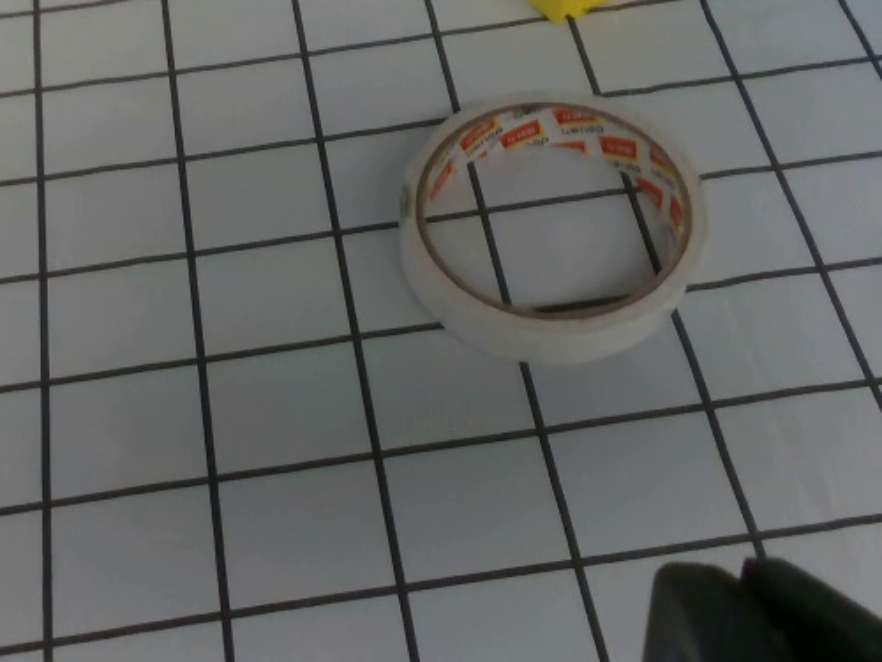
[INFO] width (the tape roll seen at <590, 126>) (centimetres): 10.2
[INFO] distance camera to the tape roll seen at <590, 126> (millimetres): 394
